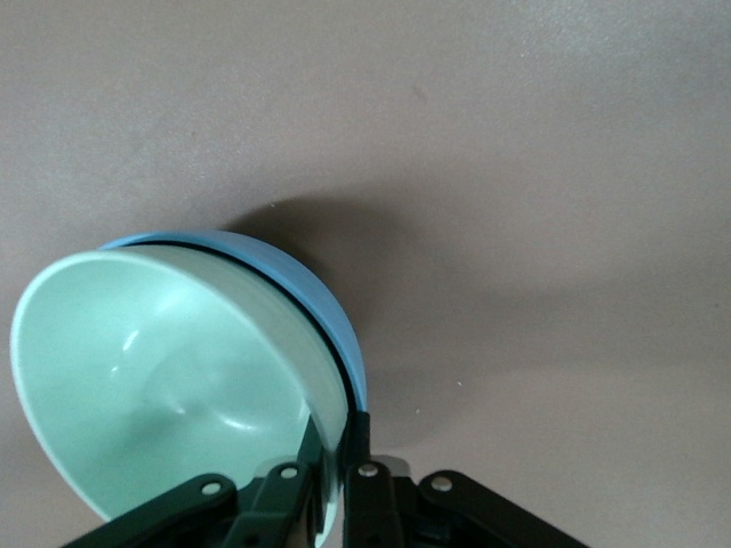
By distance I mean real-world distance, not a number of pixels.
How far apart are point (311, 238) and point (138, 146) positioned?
8.7 cm

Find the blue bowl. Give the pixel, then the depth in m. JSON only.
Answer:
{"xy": [326, 304], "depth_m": 0.170}

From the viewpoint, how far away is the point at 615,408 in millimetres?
200

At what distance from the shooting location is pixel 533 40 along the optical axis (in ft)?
0.510

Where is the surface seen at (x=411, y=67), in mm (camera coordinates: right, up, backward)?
(16, 78, -165)

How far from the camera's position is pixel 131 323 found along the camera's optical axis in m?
0.186

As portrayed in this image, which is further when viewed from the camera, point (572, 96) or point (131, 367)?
point (131, 367)

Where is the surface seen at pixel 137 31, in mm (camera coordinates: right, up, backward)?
(-94, 99, -178)

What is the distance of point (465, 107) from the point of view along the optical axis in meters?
0.167

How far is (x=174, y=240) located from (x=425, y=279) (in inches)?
4.04

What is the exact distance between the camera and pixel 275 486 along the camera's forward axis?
11.1 cm

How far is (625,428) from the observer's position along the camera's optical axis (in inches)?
7.97

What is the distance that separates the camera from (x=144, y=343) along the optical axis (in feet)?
0.632

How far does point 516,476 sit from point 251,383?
140 mm

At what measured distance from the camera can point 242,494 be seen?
4.53 inches

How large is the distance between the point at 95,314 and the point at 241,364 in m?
0.063

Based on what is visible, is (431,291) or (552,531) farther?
(431,291)

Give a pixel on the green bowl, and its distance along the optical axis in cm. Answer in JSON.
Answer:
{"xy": [160, 377], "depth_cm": 19.9}

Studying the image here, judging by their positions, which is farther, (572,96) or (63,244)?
(63,244)
